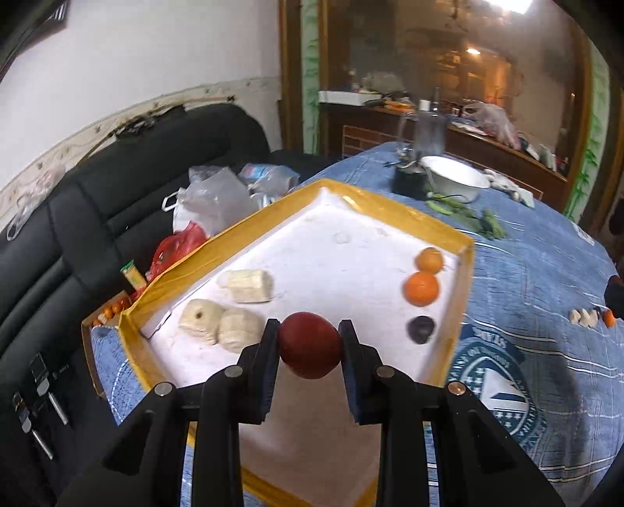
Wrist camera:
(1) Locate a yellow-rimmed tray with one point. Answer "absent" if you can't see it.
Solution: (466,280)
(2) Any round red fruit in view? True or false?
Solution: True
